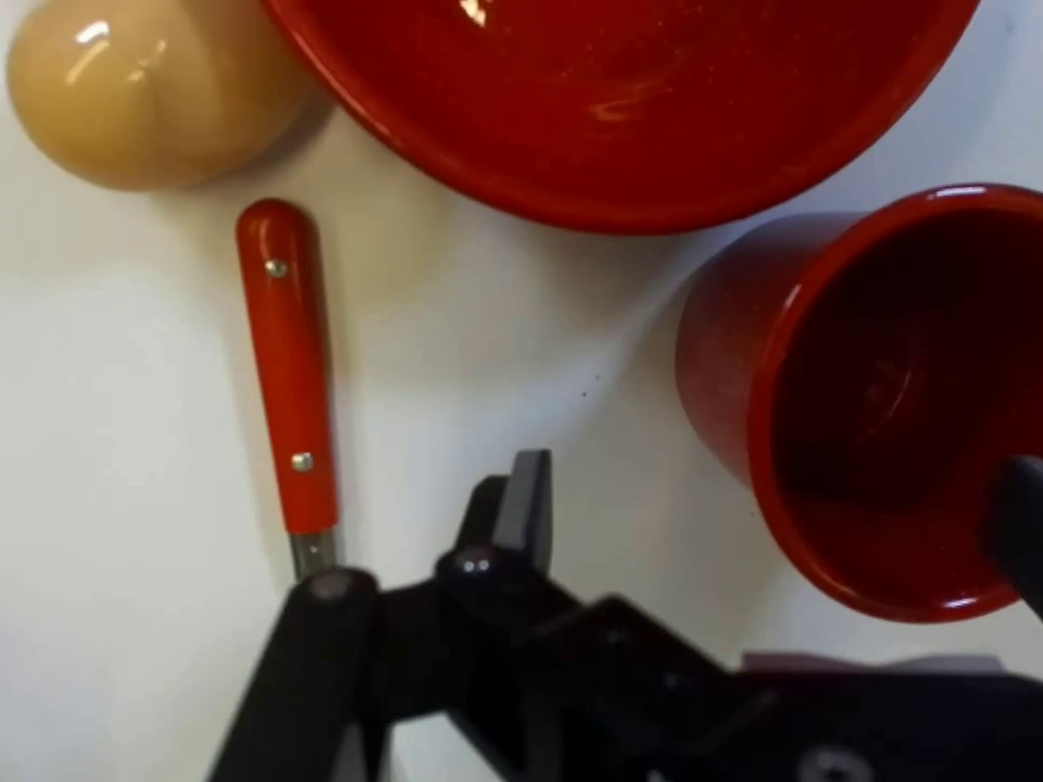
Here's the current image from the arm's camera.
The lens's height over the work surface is 22.7 centimeters.
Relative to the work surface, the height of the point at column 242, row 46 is 3.2 centimeters.
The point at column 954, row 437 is 3.6 centimeters above the work surface.
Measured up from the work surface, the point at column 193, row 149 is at 3.0 centimeters.
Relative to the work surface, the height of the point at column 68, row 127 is 3.7 centimeters.
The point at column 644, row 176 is 3.8 centimeters above the work surface.
